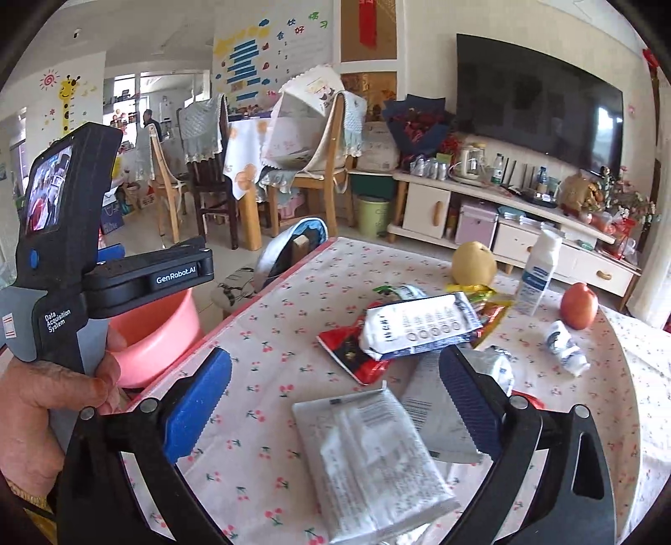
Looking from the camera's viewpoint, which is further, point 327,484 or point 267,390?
point 267,390

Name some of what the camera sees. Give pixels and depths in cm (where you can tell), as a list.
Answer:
- cherry-print tablecloth (273, 360): 27.3 cm
- bucket (154, 330)
- white plastic packet (373, 461): 15.9 cm
- red fruit (578, 305)
- crumpled white wrapper (563, 342)
- pear (474, 261): 36.4 cm

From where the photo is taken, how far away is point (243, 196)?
1.31 m

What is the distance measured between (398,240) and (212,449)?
1539 mm

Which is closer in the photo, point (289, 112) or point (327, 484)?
point (327, 484)

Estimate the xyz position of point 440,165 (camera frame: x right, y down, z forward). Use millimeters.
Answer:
(552, -602, 1221)

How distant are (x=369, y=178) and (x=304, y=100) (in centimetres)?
63.5

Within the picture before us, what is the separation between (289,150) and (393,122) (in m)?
0.62

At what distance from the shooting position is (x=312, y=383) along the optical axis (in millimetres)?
249

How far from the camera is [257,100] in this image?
50.81 inches

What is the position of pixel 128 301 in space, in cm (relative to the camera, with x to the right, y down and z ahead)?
(-10.3, 1.2, 9.6)

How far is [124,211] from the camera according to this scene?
2302 millimetres

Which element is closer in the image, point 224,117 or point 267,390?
point 267,390

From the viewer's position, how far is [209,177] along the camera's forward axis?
4.344 feet

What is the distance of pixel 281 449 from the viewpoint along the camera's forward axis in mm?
185

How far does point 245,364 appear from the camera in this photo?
0.868ft

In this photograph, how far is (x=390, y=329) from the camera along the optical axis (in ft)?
0.85

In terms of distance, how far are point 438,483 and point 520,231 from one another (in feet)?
4.63
